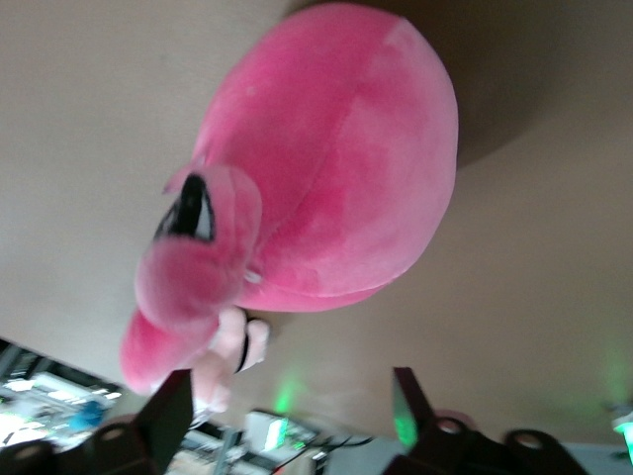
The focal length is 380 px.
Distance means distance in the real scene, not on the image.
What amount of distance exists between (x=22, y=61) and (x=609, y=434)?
34.71 inches

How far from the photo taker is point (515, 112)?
23.2cm

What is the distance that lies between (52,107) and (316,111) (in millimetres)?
313

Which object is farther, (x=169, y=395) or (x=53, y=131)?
(x=53, y=131)

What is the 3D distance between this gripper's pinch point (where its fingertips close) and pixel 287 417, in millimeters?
1106

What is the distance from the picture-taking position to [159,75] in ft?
0.925

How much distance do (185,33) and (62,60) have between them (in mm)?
121

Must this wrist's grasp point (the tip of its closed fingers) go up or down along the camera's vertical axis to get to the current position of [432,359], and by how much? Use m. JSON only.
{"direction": "down", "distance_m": 0.115}

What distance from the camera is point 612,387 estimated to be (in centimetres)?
47.4

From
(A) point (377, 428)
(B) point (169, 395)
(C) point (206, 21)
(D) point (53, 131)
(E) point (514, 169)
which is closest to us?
(B) point (169, 395)

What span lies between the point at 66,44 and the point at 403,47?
25.9cm

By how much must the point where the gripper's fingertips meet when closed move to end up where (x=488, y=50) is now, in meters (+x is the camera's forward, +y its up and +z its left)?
(0.046, 0.163, -0.104)

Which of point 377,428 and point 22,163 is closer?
point 22,163

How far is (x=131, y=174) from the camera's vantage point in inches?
15.39

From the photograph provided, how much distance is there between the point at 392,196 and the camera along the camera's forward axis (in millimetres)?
156

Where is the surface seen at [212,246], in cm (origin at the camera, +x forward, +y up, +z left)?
(12.7, -0.3, 3.5)

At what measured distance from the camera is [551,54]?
0.665 feet

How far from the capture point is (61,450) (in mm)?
105

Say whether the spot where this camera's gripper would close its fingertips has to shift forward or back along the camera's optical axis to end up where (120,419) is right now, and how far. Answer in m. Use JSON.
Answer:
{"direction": "back", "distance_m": 0.044}

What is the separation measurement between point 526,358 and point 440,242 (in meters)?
0.246

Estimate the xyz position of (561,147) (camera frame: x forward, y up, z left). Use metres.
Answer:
(0.243, 0.058, -0.155)

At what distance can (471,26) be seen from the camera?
0.202m

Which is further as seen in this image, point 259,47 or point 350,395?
point 350,395

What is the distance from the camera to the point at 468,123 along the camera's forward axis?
0.810ft

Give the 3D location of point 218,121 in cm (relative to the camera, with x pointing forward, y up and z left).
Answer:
(17.0, 5.3, 4.5)

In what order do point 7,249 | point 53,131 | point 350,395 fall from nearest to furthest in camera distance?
point 53,131 < point 7,249 < point 350,395

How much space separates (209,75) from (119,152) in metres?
0.154
